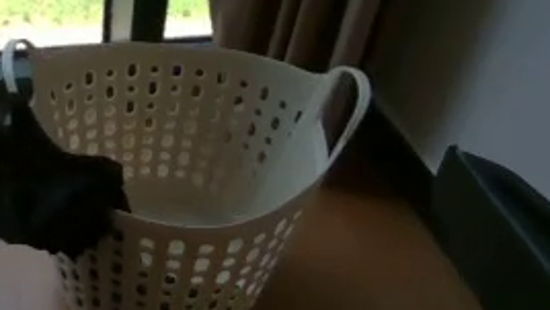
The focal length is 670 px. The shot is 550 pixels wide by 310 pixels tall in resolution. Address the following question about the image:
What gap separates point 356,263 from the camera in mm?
1226

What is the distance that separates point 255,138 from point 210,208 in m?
0.153

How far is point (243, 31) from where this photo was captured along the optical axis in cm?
122.9

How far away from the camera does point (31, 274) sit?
3.421ft

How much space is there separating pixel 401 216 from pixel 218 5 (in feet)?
1.757

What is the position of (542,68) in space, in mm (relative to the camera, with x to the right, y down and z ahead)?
(413, -133, 1160)

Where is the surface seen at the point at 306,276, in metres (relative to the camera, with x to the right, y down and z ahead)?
(0.051, 0.211, 1.173)

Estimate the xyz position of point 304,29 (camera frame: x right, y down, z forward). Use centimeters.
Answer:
(4.4, -21.2, 118.2)

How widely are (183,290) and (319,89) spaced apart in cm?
35.3

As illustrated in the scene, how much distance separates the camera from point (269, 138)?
1.063 metres

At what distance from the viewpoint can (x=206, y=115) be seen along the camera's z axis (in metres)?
1.104

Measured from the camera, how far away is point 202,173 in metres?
1.131

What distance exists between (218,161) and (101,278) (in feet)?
1.105

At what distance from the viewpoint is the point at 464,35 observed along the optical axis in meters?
1.279

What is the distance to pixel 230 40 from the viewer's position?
4.094 ft

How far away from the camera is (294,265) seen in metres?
1.180
